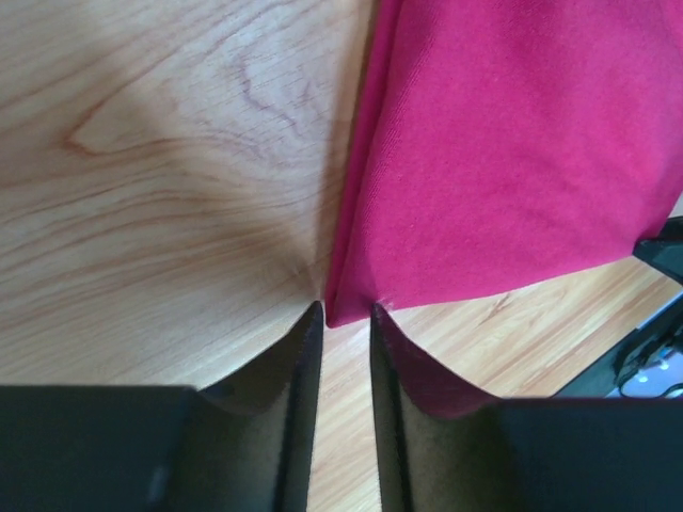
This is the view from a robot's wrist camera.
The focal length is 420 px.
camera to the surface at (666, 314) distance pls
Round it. 43cm
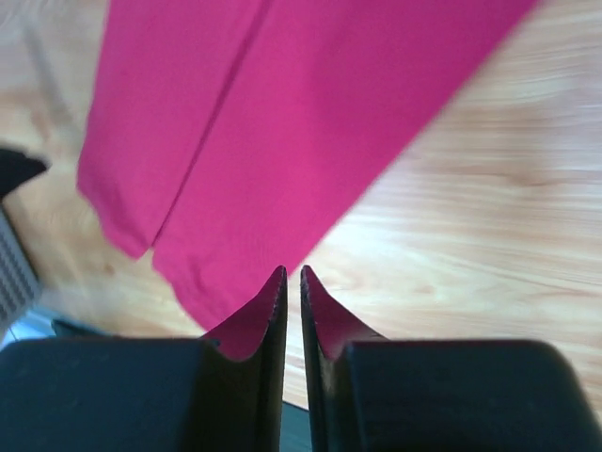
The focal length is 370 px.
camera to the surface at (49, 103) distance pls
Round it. 34cm
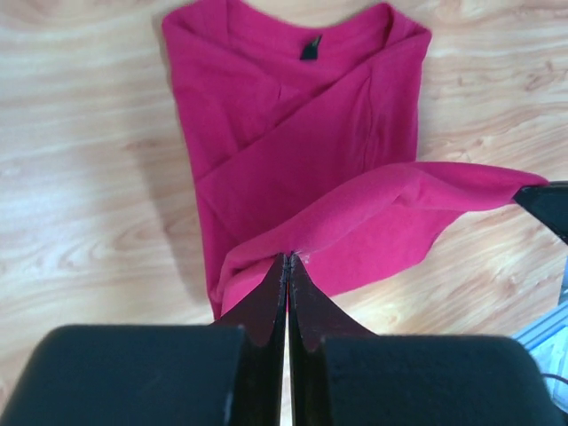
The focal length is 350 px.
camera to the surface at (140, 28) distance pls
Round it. 23cm
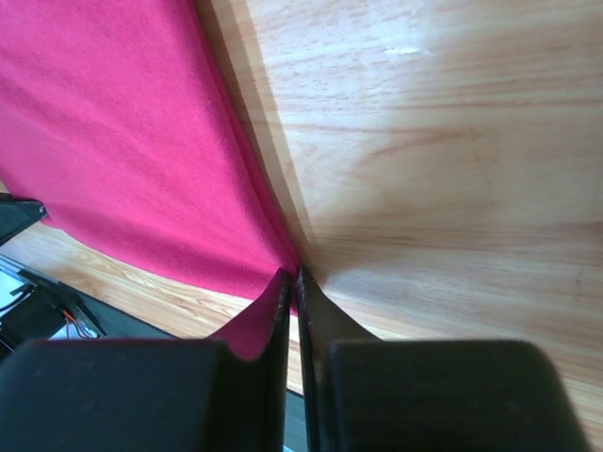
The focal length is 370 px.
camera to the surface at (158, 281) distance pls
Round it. 25cm
